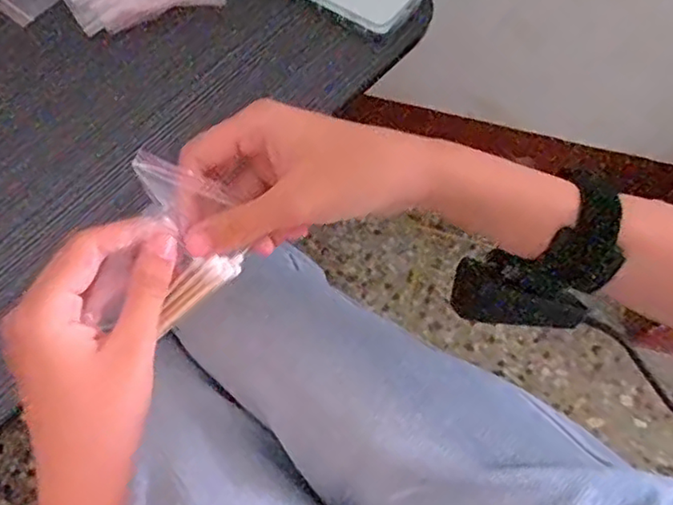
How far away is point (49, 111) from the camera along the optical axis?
19.20 inches

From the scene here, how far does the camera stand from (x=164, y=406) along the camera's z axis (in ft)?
1.249

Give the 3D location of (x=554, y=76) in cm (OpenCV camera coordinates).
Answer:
(25.7, -21.1, 76.0)

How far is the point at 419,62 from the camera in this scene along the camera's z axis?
807 millimetres

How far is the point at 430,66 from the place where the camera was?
0.807 metres

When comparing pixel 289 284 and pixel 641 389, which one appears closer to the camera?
pixel 289 284

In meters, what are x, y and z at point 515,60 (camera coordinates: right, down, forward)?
(0.213, -0.232, 0.761)

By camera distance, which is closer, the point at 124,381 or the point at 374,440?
the point at 124,381

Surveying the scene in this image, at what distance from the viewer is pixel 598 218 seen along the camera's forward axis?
317 millimetres

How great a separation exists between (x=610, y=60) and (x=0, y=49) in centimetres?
62.4

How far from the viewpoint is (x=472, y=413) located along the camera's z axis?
39.6cm

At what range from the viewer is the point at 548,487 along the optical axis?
0.380 m

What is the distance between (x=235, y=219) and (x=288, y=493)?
7.85 inches

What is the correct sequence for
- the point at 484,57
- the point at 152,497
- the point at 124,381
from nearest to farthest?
the point at 124,381 < the point at 152,497 < the point at 484,57

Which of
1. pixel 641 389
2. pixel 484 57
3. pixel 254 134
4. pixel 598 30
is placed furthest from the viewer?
pixel 641 389

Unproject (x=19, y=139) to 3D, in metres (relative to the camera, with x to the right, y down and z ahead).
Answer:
(-0.267, -0.095, 0.493)

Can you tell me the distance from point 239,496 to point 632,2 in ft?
1.937

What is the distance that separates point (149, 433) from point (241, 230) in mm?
160

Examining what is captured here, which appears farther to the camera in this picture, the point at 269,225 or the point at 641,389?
the point at 641,389

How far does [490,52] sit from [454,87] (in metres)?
0.071

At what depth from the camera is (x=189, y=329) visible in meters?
0.411

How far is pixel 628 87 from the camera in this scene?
735 millimetres

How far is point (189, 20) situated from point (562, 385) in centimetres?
69.3
